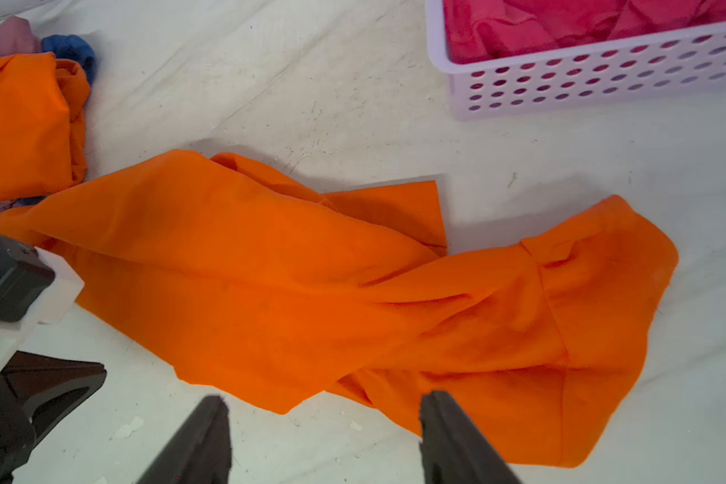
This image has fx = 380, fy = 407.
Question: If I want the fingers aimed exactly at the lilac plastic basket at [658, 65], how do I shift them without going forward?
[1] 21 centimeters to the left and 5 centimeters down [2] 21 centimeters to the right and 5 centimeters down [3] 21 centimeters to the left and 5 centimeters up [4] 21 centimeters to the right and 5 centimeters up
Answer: [4]

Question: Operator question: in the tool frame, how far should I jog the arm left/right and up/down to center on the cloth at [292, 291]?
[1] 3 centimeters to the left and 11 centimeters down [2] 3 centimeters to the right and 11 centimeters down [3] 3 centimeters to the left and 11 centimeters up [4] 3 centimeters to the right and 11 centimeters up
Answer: [1]

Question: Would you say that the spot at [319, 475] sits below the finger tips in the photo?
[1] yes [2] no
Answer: [1]

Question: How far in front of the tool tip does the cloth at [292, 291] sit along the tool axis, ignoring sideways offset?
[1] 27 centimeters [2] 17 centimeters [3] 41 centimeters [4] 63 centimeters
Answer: [2]

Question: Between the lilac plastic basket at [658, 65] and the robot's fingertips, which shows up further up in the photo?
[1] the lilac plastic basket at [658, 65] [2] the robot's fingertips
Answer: [1]

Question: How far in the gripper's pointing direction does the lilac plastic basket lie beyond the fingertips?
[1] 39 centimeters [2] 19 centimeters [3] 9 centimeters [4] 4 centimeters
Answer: [2]

